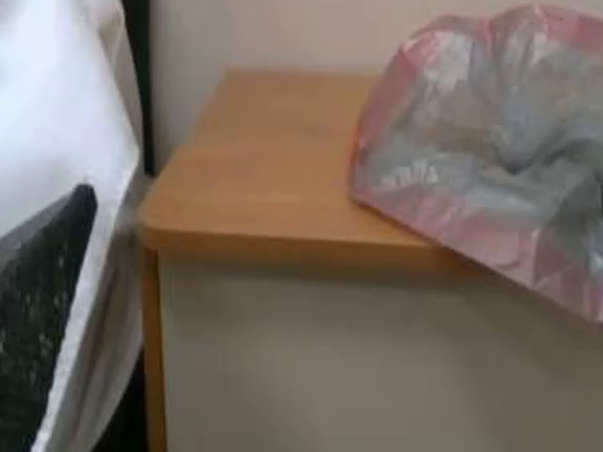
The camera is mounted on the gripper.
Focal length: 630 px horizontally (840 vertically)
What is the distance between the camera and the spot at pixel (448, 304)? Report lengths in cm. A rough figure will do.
43

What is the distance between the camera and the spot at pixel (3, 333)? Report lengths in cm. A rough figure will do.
9

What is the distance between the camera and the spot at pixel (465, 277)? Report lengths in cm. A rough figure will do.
43

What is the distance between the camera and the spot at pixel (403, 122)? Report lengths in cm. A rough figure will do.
48

